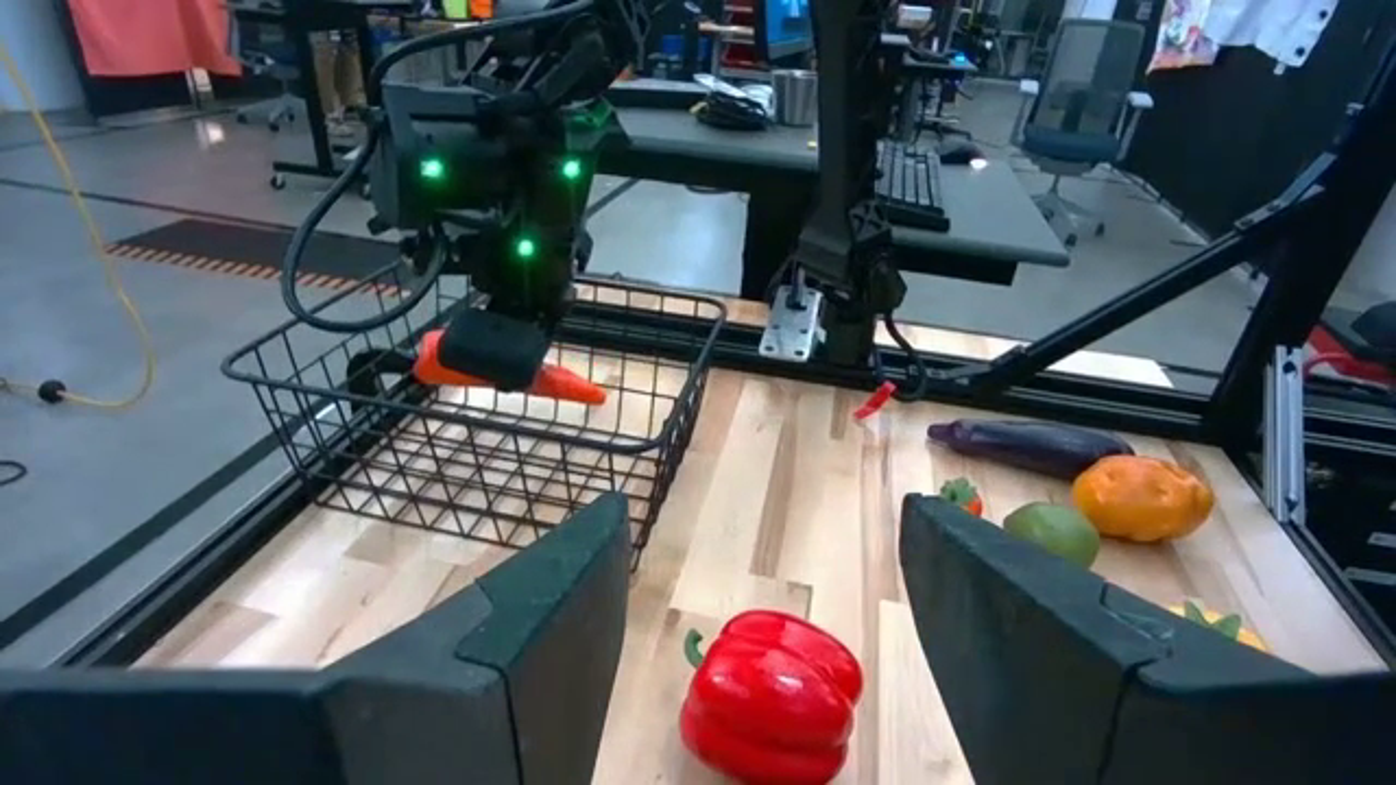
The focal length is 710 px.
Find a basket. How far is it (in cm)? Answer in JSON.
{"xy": [467, 461], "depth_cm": 56.4}
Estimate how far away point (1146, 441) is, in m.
0.656
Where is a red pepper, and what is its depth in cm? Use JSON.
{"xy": [777, 679], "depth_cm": 32.5}
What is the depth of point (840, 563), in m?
0.493
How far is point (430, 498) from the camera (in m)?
0.523
